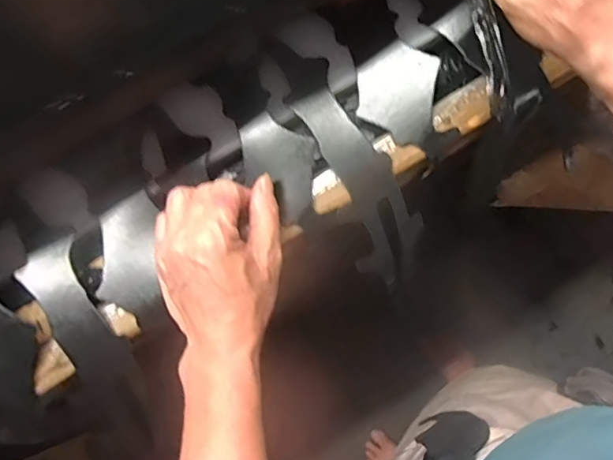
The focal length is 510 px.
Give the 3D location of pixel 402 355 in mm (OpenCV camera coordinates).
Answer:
(251, 319, 1299)

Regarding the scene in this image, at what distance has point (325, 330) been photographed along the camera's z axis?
132.7cm

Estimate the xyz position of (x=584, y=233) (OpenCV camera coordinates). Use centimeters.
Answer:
(70.8, 0.7, 124.5)

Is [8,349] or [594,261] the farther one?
[594,261]

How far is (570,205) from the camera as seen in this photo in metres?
1.16

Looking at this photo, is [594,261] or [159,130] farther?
[594,261]

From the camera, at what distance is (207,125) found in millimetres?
415

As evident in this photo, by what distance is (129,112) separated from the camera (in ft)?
1.39

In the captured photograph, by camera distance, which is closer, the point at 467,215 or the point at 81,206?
the point at 81,206

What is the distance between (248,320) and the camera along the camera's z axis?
358mm

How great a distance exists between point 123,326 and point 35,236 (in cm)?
9.9

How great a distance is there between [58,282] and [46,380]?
0.247 feet

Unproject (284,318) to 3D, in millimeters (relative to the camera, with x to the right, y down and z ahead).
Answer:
(-51, 224, 1317)

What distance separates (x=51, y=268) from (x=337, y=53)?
283 millimetres

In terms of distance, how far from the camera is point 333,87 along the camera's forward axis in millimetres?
416

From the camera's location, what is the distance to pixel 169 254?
1.189ft

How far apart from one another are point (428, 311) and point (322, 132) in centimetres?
97.7

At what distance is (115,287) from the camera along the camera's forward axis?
1.318 feet

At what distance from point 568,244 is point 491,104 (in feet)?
3.33

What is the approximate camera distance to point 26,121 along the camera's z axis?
41.5 cm
